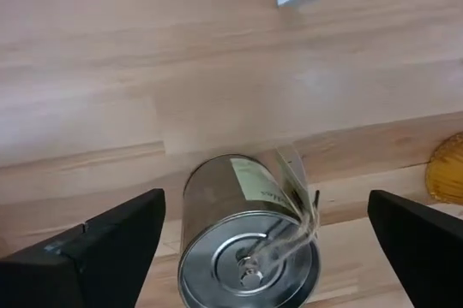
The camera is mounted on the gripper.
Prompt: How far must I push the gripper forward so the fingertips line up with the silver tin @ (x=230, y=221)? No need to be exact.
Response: approx. 0.02 m

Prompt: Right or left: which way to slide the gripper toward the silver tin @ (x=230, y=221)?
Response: left

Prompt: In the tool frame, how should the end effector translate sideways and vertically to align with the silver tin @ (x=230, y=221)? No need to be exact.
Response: left 0.02 m, down 0.02 m

